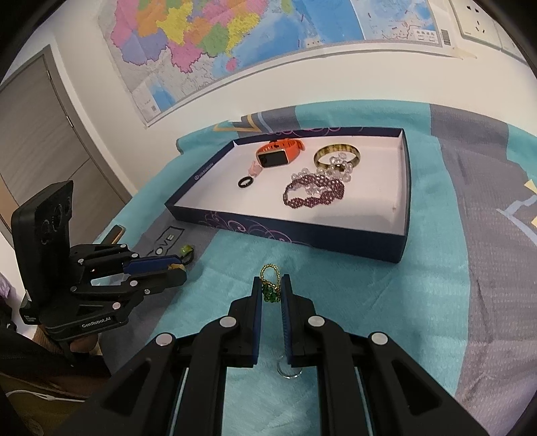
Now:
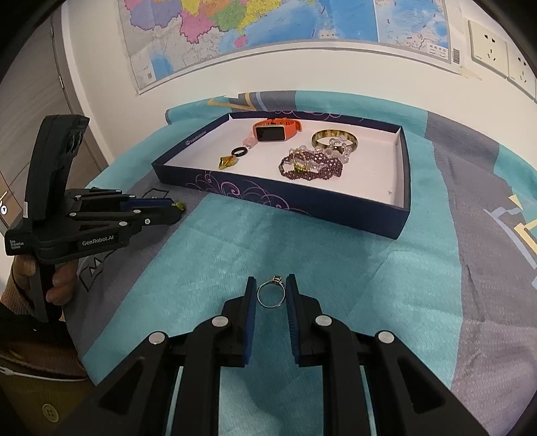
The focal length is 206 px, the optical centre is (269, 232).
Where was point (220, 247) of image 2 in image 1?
[231, 284]
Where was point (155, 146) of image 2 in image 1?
[170, 179]
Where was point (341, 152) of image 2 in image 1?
[342, 170]
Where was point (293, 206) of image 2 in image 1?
[295, 239]
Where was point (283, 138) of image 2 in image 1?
[286, 162]
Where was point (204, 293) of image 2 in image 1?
hidden
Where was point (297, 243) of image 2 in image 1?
[299, 277]
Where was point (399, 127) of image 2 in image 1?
[401, 131]
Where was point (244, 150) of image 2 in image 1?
[250, 179]
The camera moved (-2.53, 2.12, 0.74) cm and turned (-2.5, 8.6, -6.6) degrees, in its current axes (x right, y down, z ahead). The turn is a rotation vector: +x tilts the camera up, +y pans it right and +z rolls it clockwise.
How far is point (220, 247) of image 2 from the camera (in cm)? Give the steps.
Same point in image 1: (231, 284)
Lens distortion: small
Without the rotation = (231, 284) rotated by (2.5, -8.6, 6.6) degrees = (193, 270)
Shift in x = 193 - 220 = -27 px
Pixels from centre = 193 - 269 = -76 px
Depth = (focal length × move right - pixels from centre × move ahead) / shift = (206 × (-2.53) - (-76) × 0.74) / (-27) = (-521.18 - (-56.24)) / (-27) = -464.94 / (-27) = 17.2 cm
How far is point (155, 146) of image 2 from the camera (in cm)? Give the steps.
Same point in image 1: (170, 179)
Lens distortion: too large to triangulate
Depth ≈ 38.6 cm
